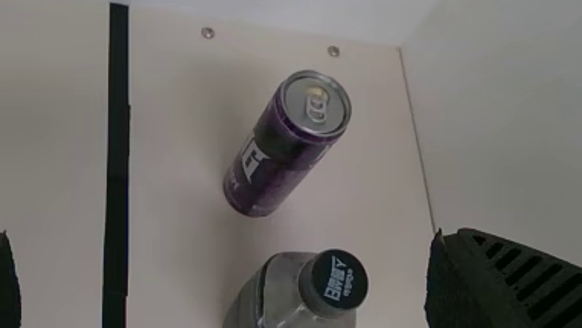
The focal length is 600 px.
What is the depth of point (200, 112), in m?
0.570
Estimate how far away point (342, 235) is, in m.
0.568
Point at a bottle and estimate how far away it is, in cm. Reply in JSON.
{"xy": [293, 313], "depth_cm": 37.8}
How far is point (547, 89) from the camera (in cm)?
47.9
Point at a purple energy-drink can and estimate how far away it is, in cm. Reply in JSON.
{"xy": [306, 115], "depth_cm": 42.0}
